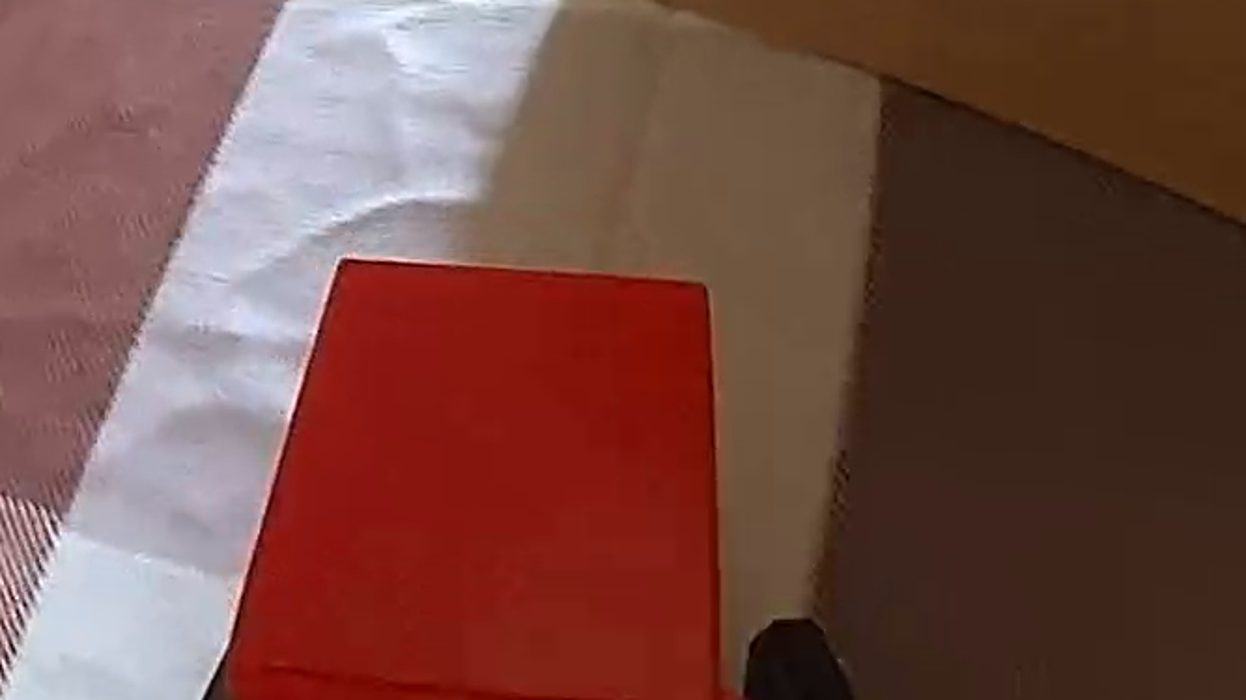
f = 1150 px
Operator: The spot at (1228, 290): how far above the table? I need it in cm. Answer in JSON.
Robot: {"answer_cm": 0.0}
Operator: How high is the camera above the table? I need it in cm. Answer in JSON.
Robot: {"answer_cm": 14.3}
